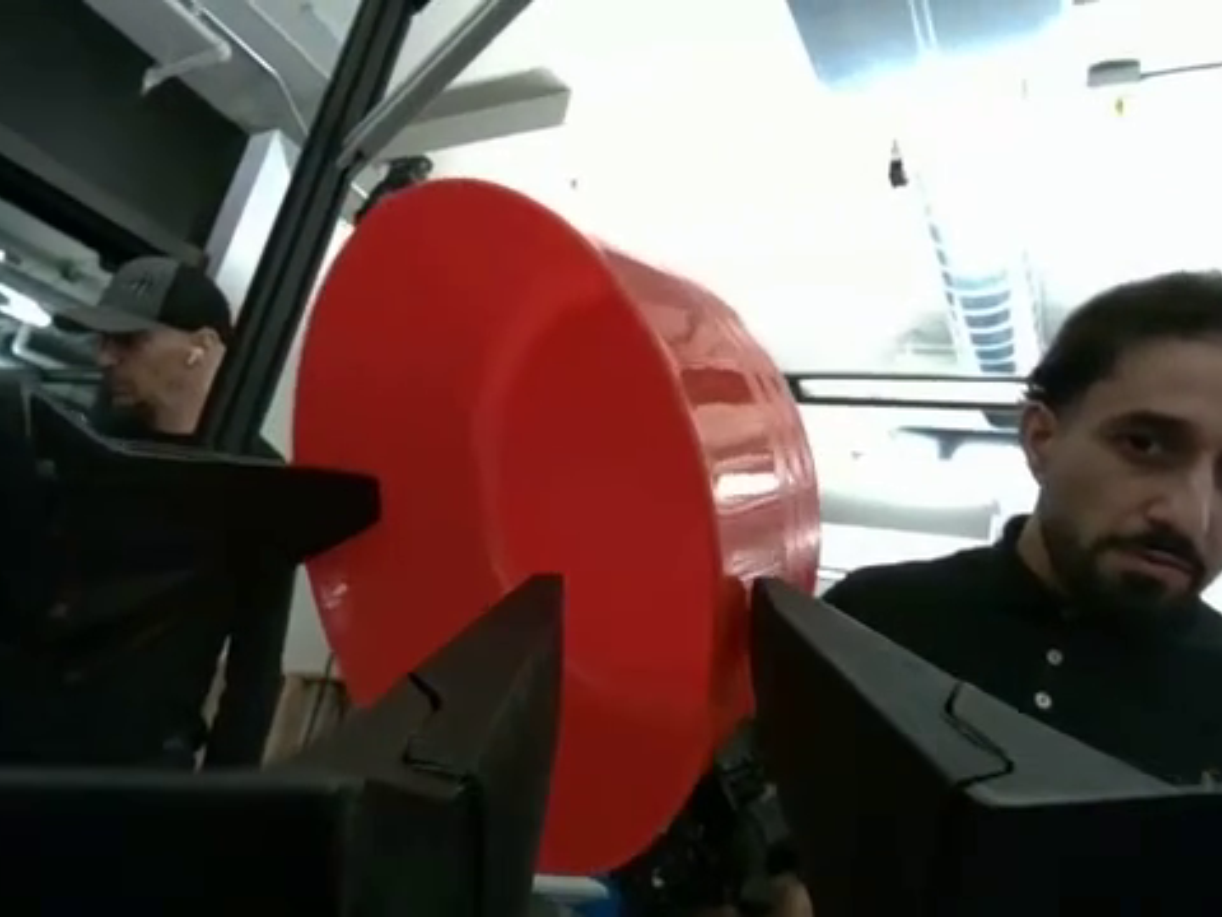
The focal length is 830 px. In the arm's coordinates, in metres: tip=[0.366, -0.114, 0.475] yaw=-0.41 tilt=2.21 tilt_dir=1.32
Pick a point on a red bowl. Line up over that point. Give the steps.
Red bowl: pixel (551, 393)
Spot straight below the gripper: (654, 611)
Error right in the picture ≈ -0.027 m
Error up in the picture ≈ 0.057 m
Picture right, in the arm's axes = (cos(yaw), sin(yaw)) = (cos(-0.41), sin(-0.41)) = (0.917, -0.399)
Picture up, in the arm's axes = (-sin(yaw), cos(yaw)) = (0.399, 0.917)
Move = error right × picture right + error up × picture up = -0.027 × (0.917, -0.399) + 0.057 × (0.399, 0.917) = (-0.002, 0.063) m
New position = tip + move = (0.366, -0.114) + (-0.002, 0.063) = (0.364, -0.051) m
Length of the move = √((-0.002)² + 0.063²) = 0.063 m
Lined up before the move (within 0.02 m)? 0.063 ≥ 0.02, so no
